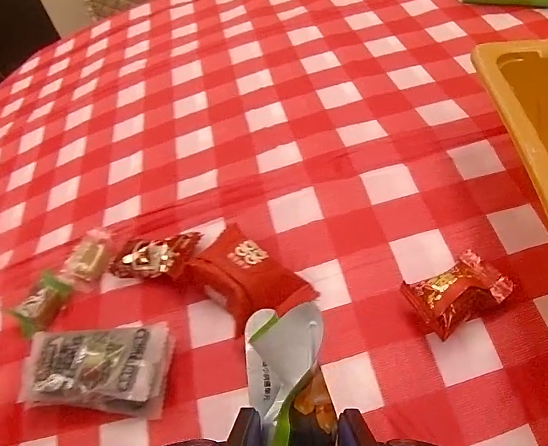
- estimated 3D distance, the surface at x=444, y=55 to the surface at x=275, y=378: 33 centimeters
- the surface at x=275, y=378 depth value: 13 centimeters
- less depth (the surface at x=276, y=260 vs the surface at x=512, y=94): The surface at x=512, y=94
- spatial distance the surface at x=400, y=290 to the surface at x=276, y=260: 7 centimeters
